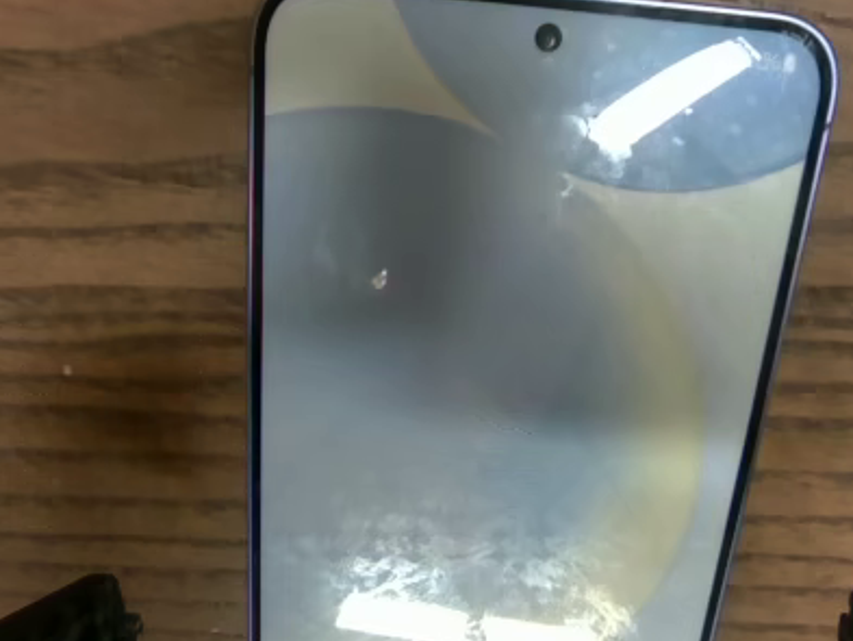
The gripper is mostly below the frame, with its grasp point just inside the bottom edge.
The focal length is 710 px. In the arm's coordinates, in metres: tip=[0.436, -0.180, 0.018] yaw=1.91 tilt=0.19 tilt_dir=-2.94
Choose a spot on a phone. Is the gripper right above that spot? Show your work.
Phone: pixel (522, 390)
Spot straight below the gripper: (461, 547)
Gap right in the image ≈ 0.008 m
Gap up in the image ≈ 0.027 m
Image right, in the arm's axes = (cos(yaw), sin(yaw)) = (cos(1.91), sin(1.91)) = (-0.333, 0.943)
Image up, in the arm's axes = (-sin(yaw), cos(yaw)) = (-0.943, -0.333)
Move = gap right · image right + gap up · image up = 0.008 · (-0.333, 0.943) + 0.027 · (-0.943, -0.333) = (-0.028, -0.001) m
Goal = tip + move = (0.436, -0.180) + (-0.028, -0.001) = (0.408, -0.181) m
Distance to move = √((-0.028)² + (-0.001)²) = 0.028 m
Lined up (within 0.02 m)? 0.028 ≥ 0.02, so no
